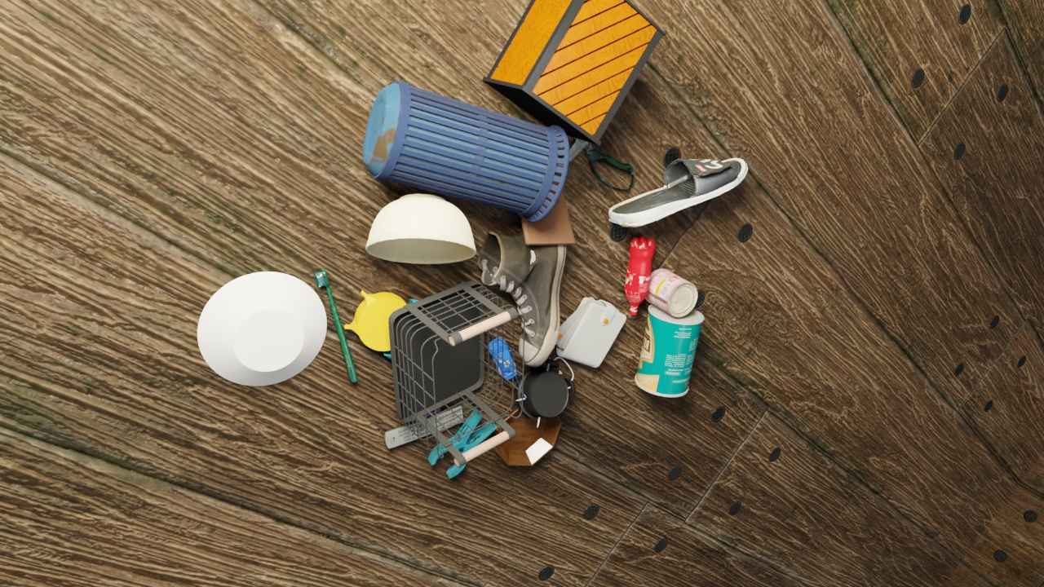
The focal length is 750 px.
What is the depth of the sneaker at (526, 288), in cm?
117.5
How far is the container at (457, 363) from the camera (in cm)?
111.6
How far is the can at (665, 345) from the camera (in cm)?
136.2
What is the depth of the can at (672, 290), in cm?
132.8
